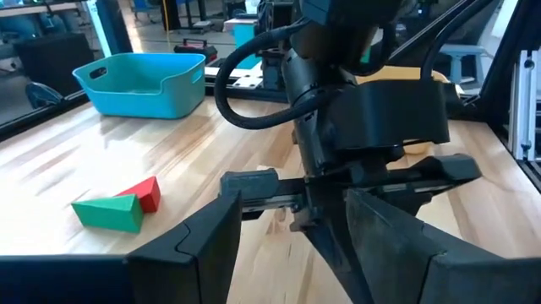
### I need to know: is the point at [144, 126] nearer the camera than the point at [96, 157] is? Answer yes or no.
No

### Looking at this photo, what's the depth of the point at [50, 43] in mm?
Roughly 2738 millimetres

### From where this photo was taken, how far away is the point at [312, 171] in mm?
Roughly 176 millimetres

